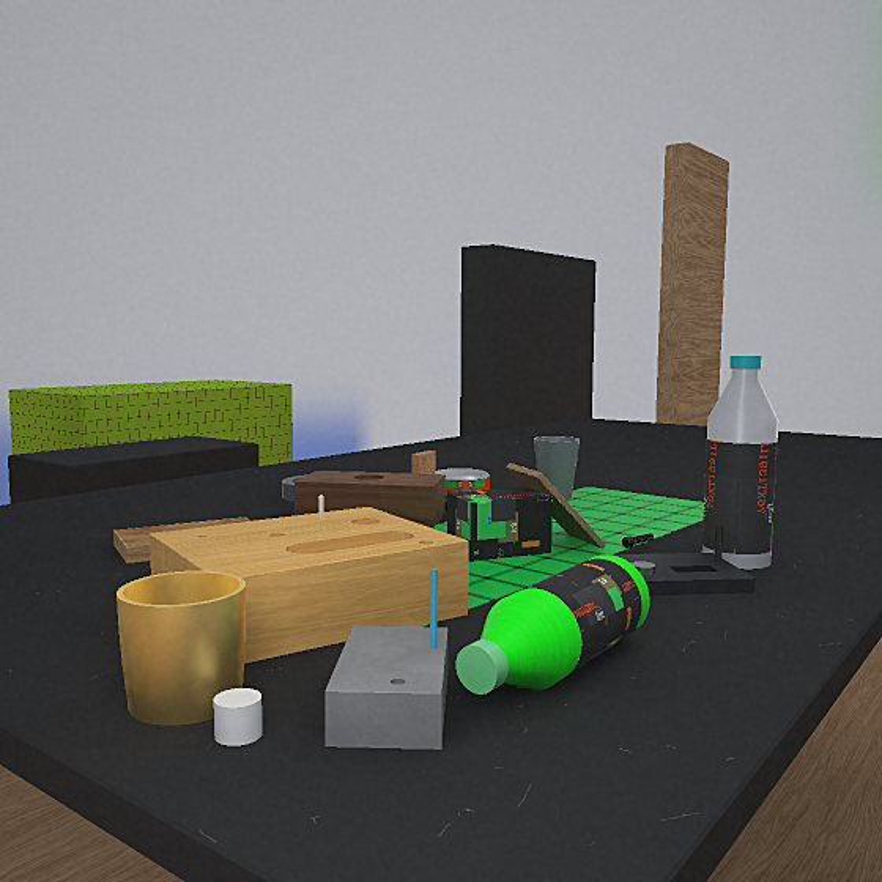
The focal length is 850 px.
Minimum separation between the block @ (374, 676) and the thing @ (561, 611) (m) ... 0.007 m
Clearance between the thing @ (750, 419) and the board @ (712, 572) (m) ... 0.005 m
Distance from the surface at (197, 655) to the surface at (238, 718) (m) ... 0.048 m
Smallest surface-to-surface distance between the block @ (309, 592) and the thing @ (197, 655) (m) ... 0.013 m
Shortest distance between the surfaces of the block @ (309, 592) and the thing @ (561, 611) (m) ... 0.083 m
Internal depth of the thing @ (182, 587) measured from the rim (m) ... 0.069 m
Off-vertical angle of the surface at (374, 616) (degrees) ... 0 deg
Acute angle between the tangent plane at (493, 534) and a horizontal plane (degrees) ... 90 deg
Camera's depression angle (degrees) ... 7 deg
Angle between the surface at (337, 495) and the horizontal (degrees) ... 90 deg
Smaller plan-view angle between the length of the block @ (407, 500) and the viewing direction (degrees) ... 81 deg
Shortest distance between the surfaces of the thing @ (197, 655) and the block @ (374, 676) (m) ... 0.062 m
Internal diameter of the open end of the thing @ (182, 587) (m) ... 0.070 m
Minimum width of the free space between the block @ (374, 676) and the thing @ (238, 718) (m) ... 0.040 m
